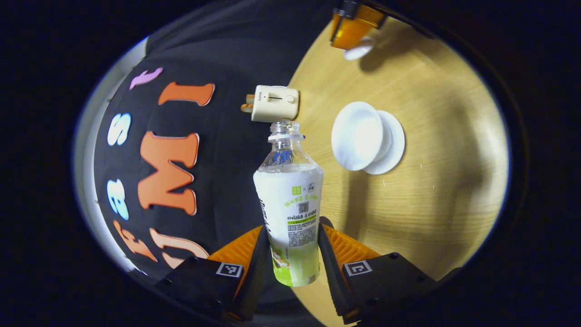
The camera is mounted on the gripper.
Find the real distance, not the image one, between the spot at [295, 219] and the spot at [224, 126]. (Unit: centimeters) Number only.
61.0

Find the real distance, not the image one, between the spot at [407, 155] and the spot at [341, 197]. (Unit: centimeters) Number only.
16.7

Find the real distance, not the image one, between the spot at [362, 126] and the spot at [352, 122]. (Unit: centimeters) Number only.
1.7

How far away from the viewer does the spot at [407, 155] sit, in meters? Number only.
0.140

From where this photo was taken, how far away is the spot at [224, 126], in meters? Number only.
0.576

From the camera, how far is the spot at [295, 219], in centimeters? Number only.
10.4

